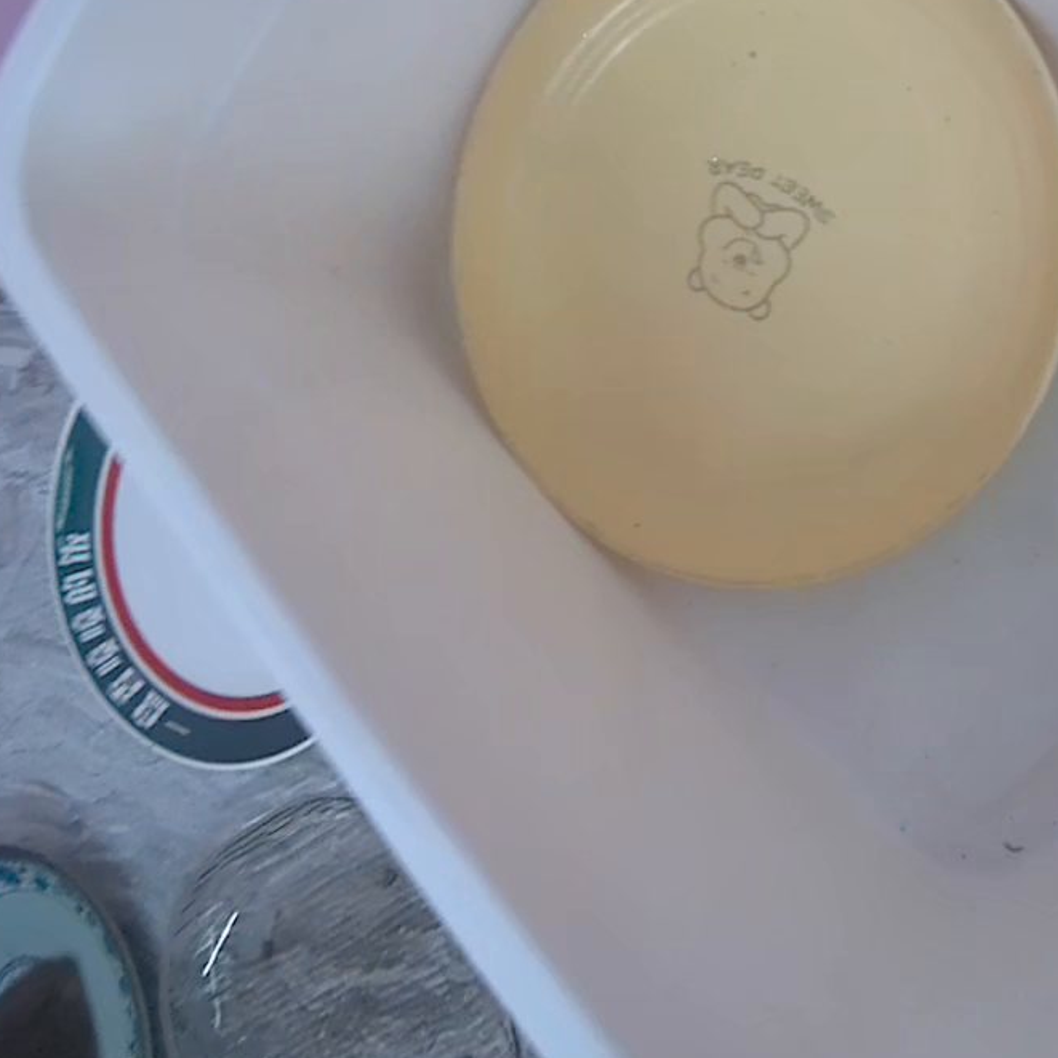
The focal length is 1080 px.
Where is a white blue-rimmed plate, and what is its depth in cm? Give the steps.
Position in the image: (170, 661)
Edges: (54, 489), (240, 766)
Apparent size = √((240 − 54)² + (766 − 489)²) = 334 px
Physical size ≈ 14.2 cm
Depth = focal length × physical size / apparent size = 1080 × 14.2 / 334 = 45.9 cm
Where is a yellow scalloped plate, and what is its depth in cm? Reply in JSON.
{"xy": [769, 208], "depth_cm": 34.3}
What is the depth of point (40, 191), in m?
0.25
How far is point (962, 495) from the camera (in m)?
0.31
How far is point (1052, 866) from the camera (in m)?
0.32
